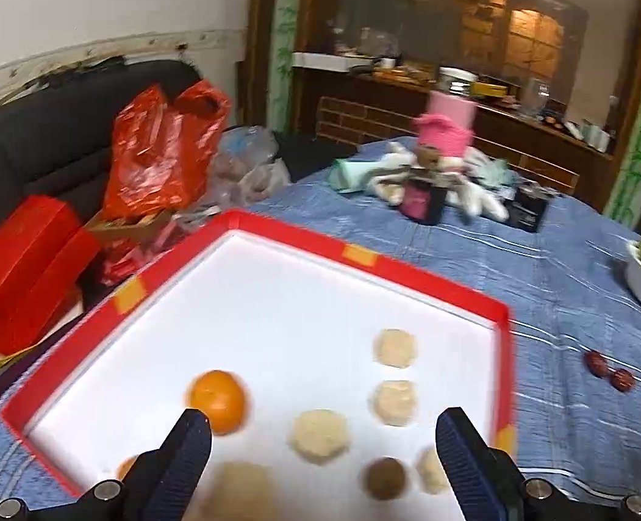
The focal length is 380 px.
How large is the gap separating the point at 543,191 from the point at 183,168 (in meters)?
0.702

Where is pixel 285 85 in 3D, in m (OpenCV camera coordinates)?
(-0.154, -0.791, 1.560)

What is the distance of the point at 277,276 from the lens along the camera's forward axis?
305 millimetres

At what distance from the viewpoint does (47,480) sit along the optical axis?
0.134 m

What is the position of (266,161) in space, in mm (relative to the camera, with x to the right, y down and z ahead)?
(-163, -304, 1119)

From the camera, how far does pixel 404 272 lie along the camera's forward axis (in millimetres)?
305

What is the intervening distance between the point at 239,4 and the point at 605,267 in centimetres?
184.5

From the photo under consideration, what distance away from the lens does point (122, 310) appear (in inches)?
9.03

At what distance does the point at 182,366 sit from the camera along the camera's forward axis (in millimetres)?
217

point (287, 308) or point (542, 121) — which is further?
point (542, 121)

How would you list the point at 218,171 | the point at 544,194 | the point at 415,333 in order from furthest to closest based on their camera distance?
1. the point at 218,171
2. the point at 544,194
3. the point at 415,333

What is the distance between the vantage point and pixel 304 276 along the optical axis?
1.021ft

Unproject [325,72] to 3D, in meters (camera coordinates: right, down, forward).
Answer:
(0.019, -0.713, 1.299)

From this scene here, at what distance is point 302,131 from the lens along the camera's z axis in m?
1.502

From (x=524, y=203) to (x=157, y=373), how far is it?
49.1 centimetres

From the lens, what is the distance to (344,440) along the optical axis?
17.2cm

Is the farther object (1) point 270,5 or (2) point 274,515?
(1) point 270,5

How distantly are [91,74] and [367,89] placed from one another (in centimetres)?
94.6

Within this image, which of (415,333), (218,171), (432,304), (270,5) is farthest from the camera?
(270,5)

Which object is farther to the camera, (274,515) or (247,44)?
(247,44)

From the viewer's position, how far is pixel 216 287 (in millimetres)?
284

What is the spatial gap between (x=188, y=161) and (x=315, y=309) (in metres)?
0.624

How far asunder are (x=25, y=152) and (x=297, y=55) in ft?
3.260
